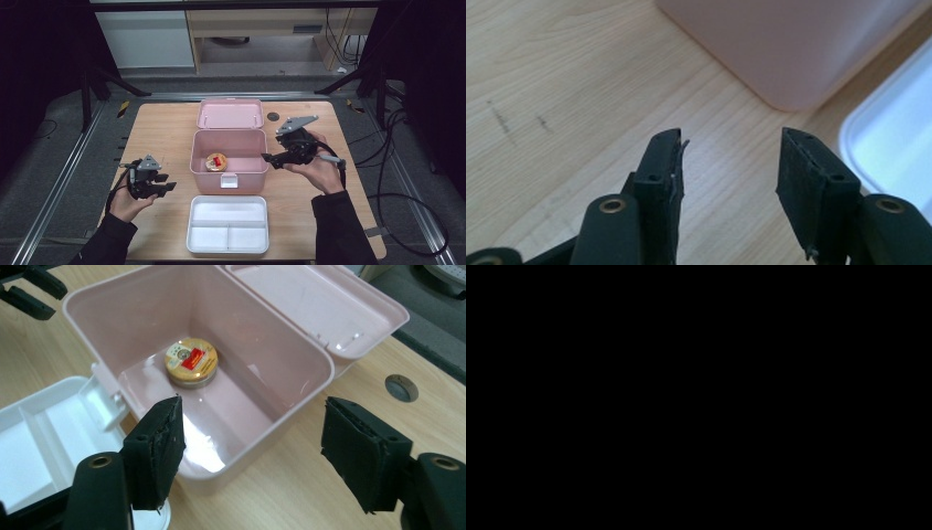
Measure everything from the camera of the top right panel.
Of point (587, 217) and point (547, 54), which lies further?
point (547, 54)

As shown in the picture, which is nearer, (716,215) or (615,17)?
(716,215)

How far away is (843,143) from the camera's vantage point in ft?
0.54

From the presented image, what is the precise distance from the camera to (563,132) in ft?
0.65

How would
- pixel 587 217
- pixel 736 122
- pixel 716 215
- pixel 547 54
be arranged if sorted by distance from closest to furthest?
1. pixel 587 217
2. pixel 716 215
3. pixel 736 122
4. pixel 547 54

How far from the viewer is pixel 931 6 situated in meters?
0.24

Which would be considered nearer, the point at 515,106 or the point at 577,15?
the point at 515,106

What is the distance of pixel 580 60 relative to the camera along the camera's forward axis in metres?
0.22

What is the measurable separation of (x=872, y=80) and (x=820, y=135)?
0.06 meters

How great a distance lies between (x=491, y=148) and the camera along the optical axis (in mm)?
194

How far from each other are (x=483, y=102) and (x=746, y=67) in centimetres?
17.4

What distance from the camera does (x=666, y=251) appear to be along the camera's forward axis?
0.255ft

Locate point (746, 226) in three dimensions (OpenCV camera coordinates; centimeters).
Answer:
(2.7, 5.3, 17.6)

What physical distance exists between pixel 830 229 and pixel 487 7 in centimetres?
27.8

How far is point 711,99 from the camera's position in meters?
0.21

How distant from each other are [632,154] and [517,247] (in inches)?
3.18

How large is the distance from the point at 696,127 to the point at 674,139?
0.337 feet

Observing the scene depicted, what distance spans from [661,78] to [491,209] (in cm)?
12.9

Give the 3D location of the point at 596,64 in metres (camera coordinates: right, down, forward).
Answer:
(-0.071, -0.047, 0.218)

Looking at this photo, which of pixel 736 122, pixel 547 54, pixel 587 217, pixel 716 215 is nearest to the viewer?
pixel 587 217

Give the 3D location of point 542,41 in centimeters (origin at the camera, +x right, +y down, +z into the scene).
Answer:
(-11.3, -6.6, 22.5)

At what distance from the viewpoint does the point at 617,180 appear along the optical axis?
18.6 cm

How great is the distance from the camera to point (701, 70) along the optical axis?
8.50 inches
